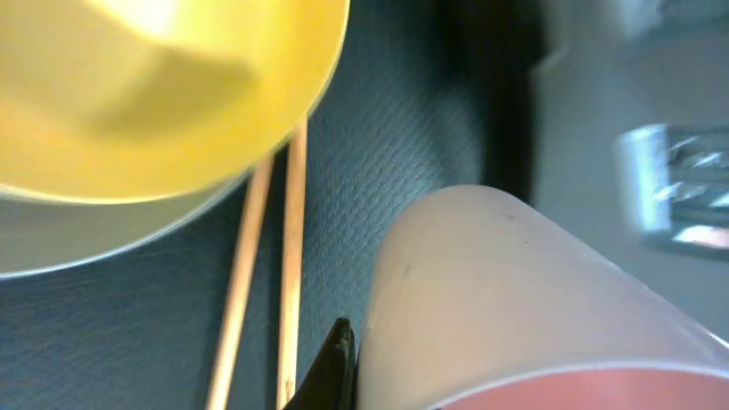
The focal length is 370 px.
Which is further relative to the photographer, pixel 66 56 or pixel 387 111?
pixel 387 111

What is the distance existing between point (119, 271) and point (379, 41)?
13.9 centimetres

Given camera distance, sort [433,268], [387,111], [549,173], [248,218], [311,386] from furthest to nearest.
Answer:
[549,173]
[387,111]
[248,218]
[433,268]
[311,386]

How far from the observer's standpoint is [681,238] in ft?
0.564

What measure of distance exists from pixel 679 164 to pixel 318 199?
159 millimetres

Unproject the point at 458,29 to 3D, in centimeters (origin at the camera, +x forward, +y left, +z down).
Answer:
(18.1, -4.6, -8.7)

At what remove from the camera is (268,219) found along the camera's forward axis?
6.00 inches

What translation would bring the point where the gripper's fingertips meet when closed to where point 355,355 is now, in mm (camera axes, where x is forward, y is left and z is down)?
(-20, 1, -3)

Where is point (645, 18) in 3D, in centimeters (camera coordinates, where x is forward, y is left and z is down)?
(14.8, -11.4, -7.6)

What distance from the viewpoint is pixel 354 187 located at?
0.168 metres

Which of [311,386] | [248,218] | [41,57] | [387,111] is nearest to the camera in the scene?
[311,386]

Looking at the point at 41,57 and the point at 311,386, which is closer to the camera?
the point at 311,386

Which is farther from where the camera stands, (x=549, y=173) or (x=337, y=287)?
(x=549, y=173)

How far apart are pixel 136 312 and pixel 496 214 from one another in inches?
5.13

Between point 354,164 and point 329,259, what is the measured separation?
0.044 meters

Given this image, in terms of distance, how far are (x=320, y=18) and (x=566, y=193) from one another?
166mm

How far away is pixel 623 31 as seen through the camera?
0.509 feet

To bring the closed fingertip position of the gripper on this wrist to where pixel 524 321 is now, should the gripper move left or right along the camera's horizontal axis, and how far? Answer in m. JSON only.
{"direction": "right", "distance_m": 0.028}

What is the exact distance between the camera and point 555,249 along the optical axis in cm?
8.1

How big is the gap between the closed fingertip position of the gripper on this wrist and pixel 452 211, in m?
0.043

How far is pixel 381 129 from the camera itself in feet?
0.558

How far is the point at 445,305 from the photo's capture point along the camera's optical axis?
0.231 ft

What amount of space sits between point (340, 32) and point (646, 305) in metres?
0.097

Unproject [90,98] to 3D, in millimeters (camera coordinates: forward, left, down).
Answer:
(115, 86, -34)

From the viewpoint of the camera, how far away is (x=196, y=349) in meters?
0.147

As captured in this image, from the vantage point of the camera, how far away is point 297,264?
15.8 cm

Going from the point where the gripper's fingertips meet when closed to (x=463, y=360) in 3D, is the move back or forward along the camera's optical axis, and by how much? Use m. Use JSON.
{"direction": "back", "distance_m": 0.037}
